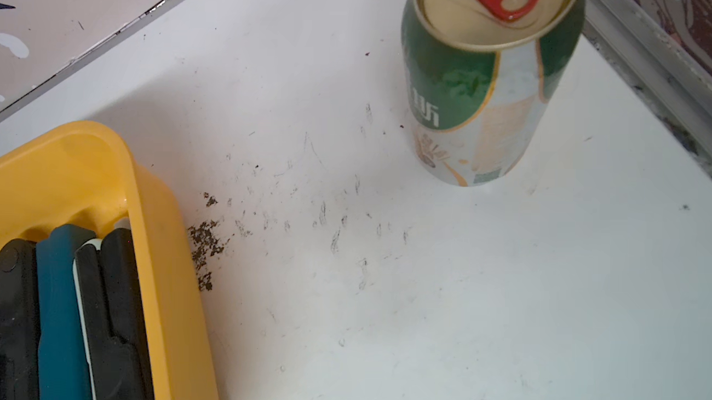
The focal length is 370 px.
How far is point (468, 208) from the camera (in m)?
0.223
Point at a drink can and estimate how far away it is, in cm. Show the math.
Pixel: (486, 60)
Endpoints: (403, 10), (561, 77)
Size in pixels = √((561 − 403)² + (77 − 10)²) = 172 px
True size ≈ 6.1 cm
Depth = focal length × true size / size in pixels = 370 × 6.1 / 172 = 13.1 cm
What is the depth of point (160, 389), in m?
0.166
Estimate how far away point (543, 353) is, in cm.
19.4
